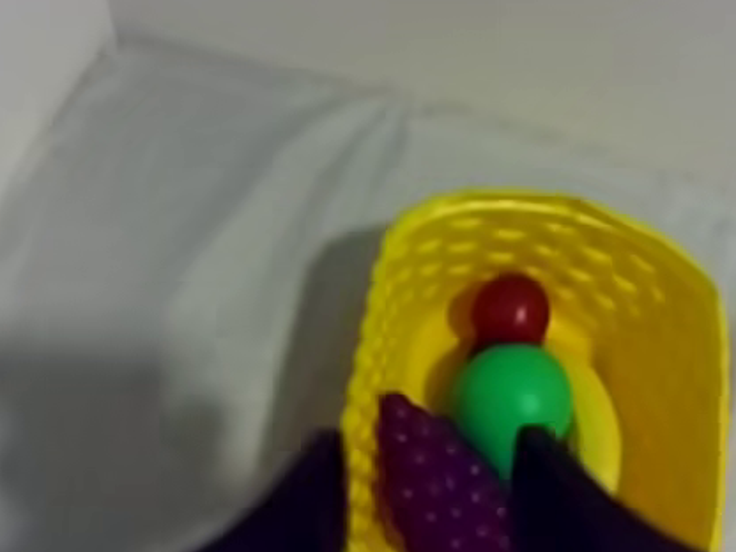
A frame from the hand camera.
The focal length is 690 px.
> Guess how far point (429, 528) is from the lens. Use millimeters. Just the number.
313
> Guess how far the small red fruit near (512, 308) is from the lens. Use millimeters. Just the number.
418
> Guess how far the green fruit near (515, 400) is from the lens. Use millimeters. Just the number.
375
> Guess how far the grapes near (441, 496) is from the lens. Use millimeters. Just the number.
317
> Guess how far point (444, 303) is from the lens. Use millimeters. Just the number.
447
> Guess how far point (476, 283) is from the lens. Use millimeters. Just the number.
444
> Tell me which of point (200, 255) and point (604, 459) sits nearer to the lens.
point (604, 459)
